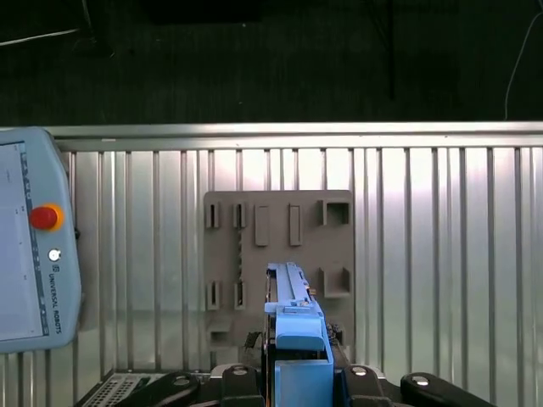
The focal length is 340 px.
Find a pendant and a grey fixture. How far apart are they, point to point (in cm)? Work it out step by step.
Pendant: pixel (25, 245), depth ≈ 43.9 cm
Grey fixture: pixel (280, 245), depth ≈ 46.3 cm
Difference in the image plane ≈ 33.7 cm
Depth difference = 46.3 - 43.9 = 2.4 cm
Distance = √(difference in the image plane² + depth difference²) = √(33.7² + 2.4²) = 33.8 cm
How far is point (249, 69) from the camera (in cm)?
129.2
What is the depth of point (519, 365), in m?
0.471
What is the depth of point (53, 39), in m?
1.296
